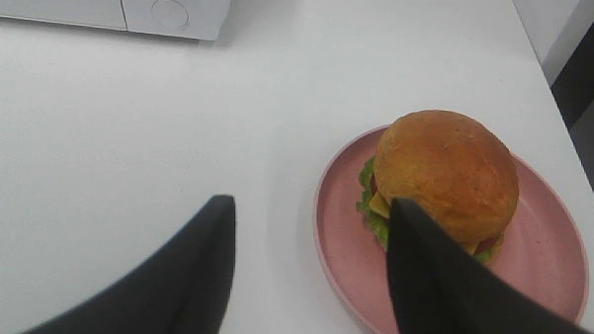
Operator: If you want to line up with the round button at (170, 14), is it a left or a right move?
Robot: Left.
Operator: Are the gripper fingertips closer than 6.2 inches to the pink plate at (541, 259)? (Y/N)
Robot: N.
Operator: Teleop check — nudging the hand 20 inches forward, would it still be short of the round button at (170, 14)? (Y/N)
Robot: N.
